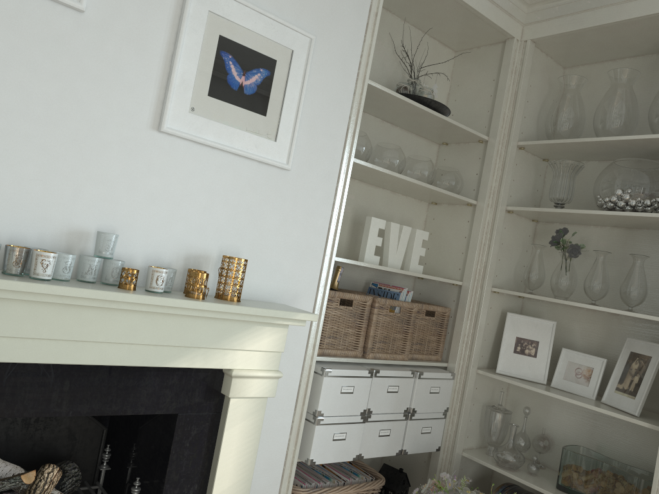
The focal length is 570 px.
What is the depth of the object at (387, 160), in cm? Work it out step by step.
Edges: (372, 150), (405, 162)
Real span ≈ 16.0 cm
Span in pixels = √((405 - 372)² + (162 - 150)²) = 35 px
Depth = focal length · real span / span in pixels = 570 · 16.0 / 35 = 260.6 cm
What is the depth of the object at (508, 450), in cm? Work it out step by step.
Edges: (509, 424), (519, 468)
Real span ≈ 20.8 cm
Span in pixels = √((519 - 509)² + (468 - 424)²) = 45 px
Depth = focal length · real span / span in pixels = 570 · 20.8 / 45 = 263.5 cm
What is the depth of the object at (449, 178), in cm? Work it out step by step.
Edges: (434, 173), (463, 183)
Real span ≈ 15.6 cm
Span in pixels = √((463 - 434)² + (183 - 173)²) = 31 px
Depth = focal length · real span / span in pixels = 570 · 15.6 / 31 = 286.8 cm
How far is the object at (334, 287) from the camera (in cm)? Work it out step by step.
Edges: (340, 266), (323, 323)
Real span ≈ 27.0 cm
Span in pixels = √((340 - 323)² + (323 - 266)²) = 59 px
Depth = focal length · real span / span in pixels = 570 · 27.0 / 59 = 260.8 cm
